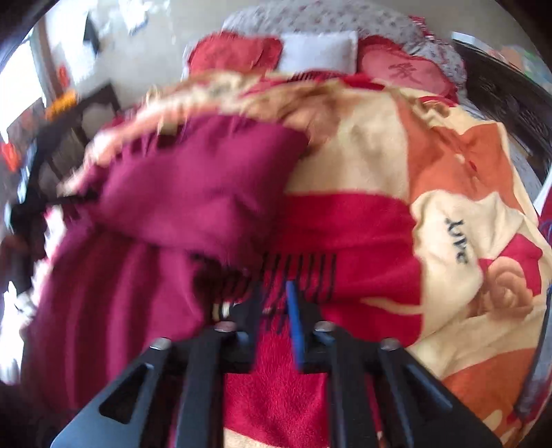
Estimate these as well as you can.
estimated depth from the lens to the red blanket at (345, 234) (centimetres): 16.5
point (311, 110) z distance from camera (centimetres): 22.2
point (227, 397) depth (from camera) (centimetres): 10.8
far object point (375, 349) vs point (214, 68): point (214, 68)
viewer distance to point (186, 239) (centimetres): 15.8
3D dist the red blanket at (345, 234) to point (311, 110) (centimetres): 16.0
